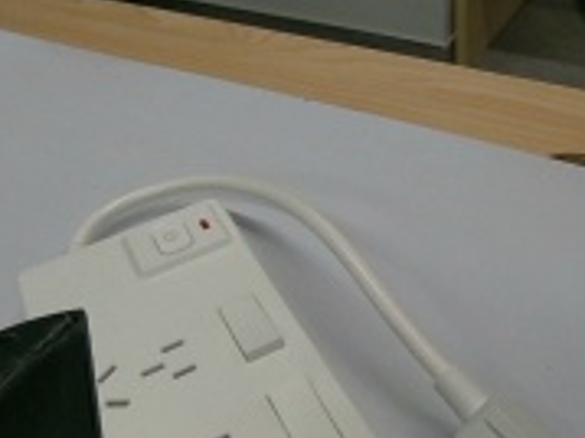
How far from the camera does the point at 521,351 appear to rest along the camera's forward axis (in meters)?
0.251

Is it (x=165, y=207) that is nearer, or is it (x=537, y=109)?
(x=165, y=207)

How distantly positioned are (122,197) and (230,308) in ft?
0.344

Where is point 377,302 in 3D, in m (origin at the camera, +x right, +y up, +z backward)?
(0.029, -0.028, -0.232)

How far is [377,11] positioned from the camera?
1.581m

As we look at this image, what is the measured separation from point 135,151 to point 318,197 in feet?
0.358

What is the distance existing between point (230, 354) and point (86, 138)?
0.676ft

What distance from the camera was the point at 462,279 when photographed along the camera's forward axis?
0.927 feet

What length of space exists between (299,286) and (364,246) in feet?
0.112

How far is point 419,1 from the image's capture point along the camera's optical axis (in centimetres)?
151.8

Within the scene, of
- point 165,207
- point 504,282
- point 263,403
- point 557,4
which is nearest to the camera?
point 263,403

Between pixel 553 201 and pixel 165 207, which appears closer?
pixel 553 201

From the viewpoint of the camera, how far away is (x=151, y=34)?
538 mm

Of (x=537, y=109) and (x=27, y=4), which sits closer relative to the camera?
(x=537, y=109)

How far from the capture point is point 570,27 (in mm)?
1671

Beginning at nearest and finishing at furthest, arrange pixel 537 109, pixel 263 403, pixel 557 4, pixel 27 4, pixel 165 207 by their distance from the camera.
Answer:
pixel 263 403 → pixel 165 207 → pixel 537 109 → pixel 27 4 → pixel 557 4

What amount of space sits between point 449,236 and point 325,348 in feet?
0.255

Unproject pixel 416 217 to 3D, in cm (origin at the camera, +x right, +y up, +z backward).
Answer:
(5.6, 0.0, -31.5)

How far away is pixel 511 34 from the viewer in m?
1.681

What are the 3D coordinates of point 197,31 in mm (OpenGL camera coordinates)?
(-66, 134, -535)

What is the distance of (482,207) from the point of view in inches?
12.36

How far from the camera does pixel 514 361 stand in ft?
0.815

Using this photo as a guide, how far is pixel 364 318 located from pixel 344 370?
26 mm
